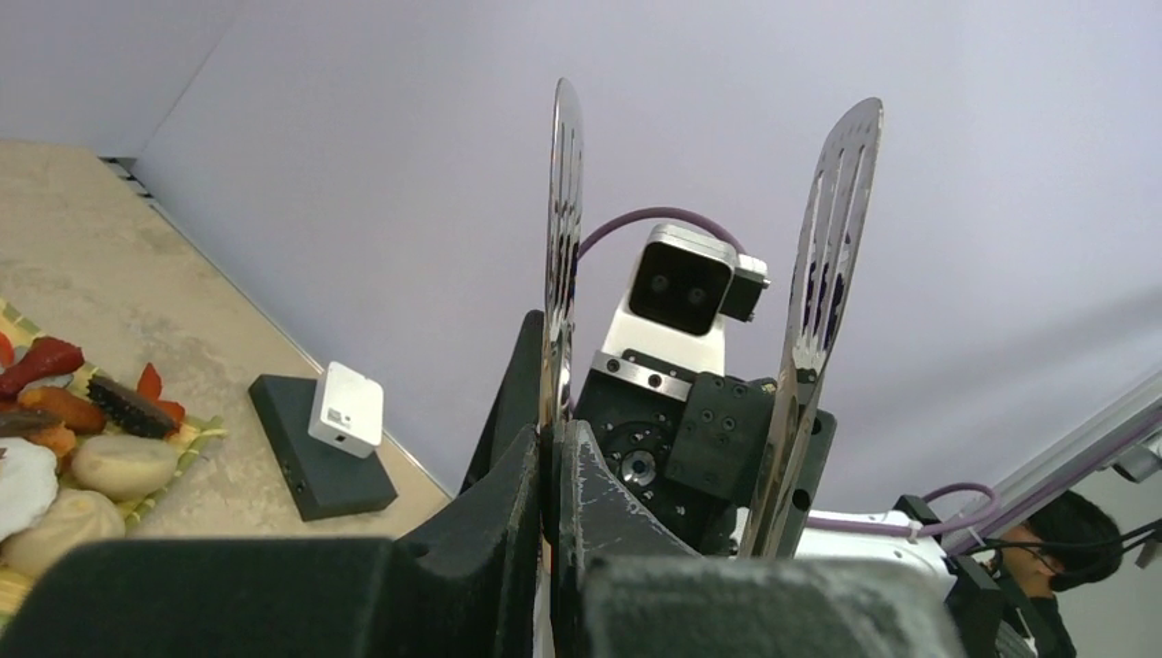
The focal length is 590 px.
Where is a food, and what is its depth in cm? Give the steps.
Position in the image: (122, 465)
Edges: (116, 501), (129, 436)
Apparent span = √((129 − 116)² + (501 − 436)²) = 66 px
True span ≈ 4.5 cm
Depth = focal length × true span / apparent span = 590 × 4.5 / 66 = 40.2 cm
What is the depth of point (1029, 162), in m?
0.595
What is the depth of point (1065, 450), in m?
0.642
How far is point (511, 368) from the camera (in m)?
0.229
